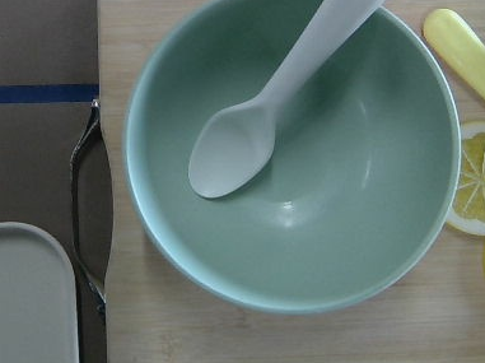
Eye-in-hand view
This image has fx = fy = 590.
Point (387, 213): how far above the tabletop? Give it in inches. 2.6 in.
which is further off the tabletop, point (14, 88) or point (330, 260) Point (330, 260).
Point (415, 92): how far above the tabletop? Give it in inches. 2.9 in.
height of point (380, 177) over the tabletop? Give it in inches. 2.2 in.
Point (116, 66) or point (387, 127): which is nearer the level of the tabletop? Point (116, 66).
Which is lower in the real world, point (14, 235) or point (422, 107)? Point (14, 235).
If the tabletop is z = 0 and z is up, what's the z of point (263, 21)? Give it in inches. 2.5 in.
